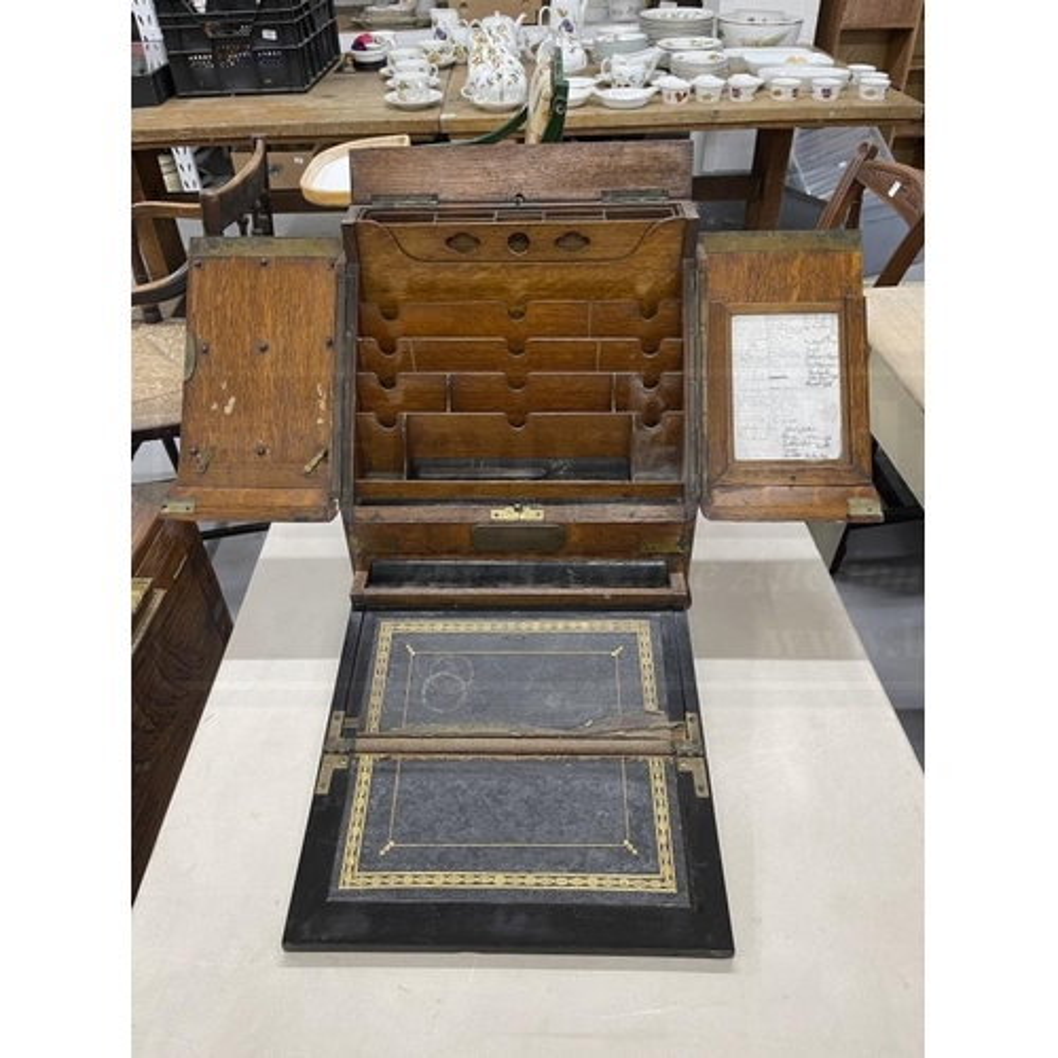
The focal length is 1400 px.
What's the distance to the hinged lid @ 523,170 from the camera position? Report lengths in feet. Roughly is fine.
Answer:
5 ft
